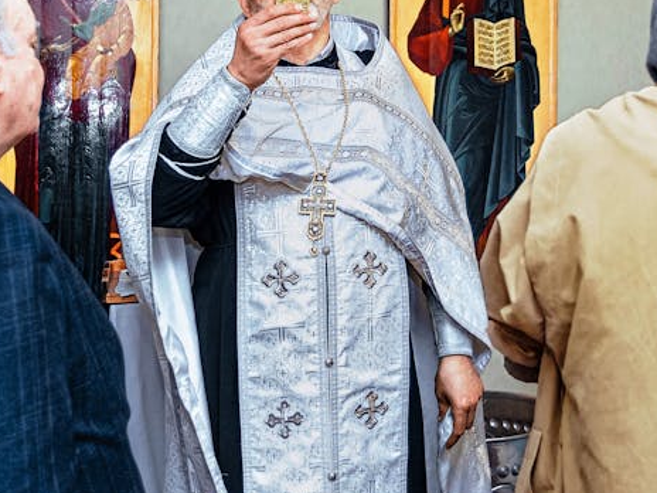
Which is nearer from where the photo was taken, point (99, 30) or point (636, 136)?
point (636, 136)

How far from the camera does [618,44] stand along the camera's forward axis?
13.2ft

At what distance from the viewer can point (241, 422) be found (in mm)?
2799

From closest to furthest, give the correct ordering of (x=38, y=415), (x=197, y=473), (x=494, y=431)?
1. (x=38, y=415)
2. (x=197, y=473)
3. (x=494, y=431)

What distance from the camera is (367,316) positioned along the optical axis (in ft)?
9.21

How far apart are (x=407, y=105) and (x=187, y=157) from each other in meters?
0.60

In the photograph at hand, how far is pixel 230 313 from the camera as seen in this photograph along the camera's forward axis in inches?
111

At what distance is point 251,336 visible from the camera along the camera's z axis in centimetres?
279

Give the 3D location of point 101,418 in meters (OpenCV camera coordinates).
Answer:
(-0.30, 0.23, 1.67)

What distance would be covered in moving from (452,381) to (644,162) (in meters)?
1.20

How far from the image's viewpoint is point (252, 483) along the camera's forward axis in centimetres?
278

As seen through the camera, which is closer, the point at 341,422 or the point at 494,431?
the point at 341,422

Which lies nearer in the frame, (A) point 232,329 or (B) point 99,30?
(A) point 232,329

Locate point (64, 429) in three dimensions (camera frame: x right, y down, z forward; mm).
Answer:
(-323, 225, 1549)

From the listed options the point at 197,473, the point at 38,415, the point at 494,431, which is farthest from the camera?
the point at 494,431

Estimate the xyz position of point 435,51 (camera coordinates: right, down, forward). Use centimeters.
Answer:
(34, -62, 398)

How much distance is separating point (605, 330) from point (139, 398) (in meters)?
1.74

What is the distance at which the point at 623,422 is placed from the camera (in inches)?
67.5

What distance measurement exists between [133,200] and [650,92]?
51.2 inches

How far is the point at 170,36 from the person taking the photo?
160 inches

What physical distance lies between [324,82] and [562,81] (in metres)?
1.36

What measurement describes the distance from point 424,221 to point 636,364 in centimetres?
123

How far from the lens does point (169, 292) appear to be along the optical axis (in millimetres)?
2839
